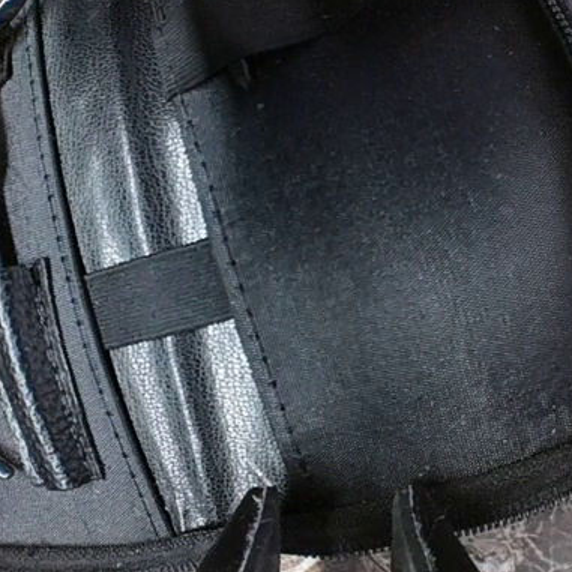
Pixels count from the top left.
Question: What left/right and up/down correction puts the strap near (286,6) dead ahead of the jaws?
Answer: 1.1 cm left / 9.0 cm up.

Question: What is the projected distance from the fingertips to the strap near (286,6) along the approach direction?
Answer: 4.9 cm.

